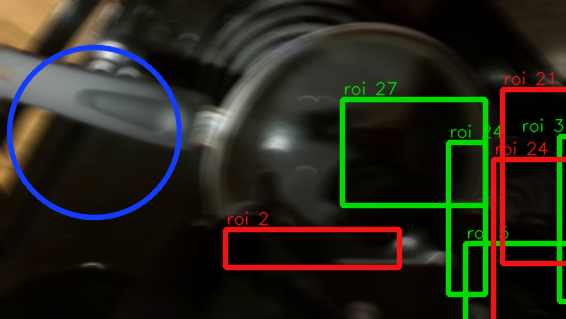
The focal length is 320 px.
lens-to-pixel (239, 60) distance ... 0.270 m.
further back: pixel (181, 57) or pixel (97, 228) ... Pixel (97, 228).
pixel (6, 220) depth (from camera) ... 0.289 m.
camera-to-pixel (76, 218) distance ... 0.304 m.
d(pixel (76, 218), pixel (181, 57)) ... 0.181 m.
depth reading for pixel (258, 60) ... 0.271 m.
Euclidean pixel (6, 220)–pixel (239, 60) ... 0.251 m.
